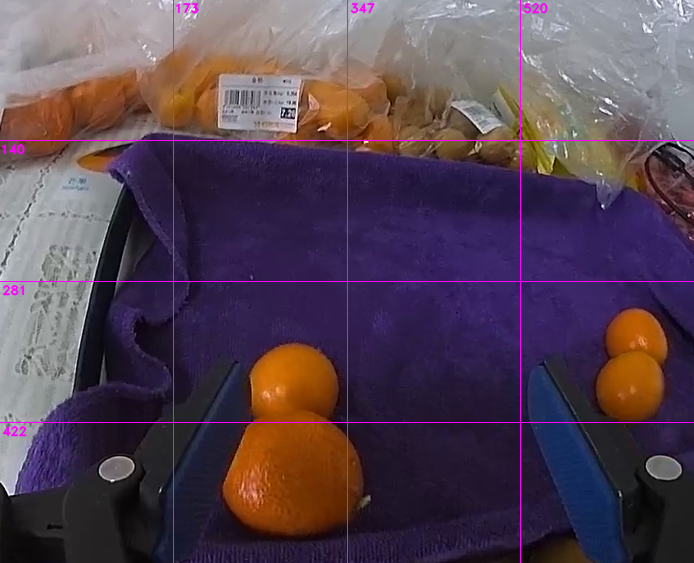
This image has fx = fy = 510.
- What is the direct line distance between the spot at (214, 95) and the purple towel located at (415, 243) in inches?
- approx. 6.4 in
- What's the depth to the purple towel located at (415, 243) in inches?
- approx. 10.9 in
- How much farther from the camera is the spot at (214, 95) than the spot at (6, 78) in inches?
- approx. 3.6 in
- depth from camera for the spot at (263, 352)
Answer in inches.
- approx. 8.0 in
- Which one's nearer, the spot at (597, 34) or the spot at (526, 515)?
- the spot at (526, 515)
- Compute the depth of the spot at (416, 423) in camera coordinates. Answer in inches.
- approx. 7.6 in
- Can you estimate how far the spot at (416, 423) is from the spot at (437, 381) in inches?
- approx. 1.0 in
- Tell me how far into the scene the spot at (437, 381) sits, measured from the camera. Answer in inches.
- approx. 8.3 in
